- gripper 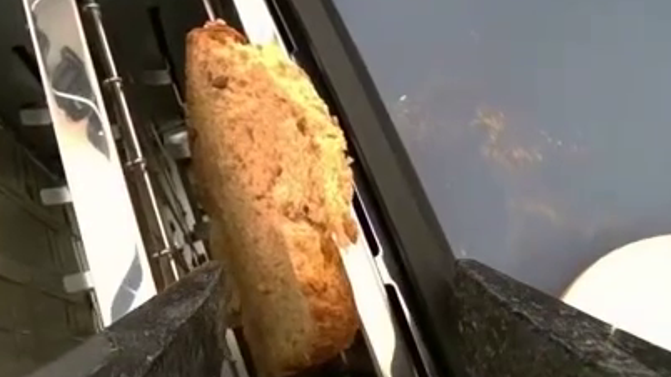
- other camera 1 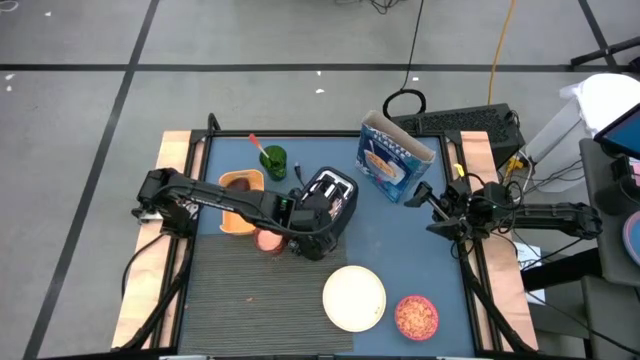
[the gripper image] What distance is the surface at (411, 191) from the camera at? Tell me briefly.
About 5 in.
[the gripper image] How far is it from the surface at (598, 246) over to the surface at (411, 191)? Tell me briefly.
Estimated: 9 in.
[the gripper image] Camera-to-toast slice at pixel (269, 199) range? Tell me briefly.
Close to 4 in.
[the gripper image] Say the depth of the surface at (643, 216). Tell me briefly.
It's roughly 13 in from the lens.
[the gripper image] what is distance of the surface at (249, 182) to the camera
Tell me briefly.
Close to 5 in.
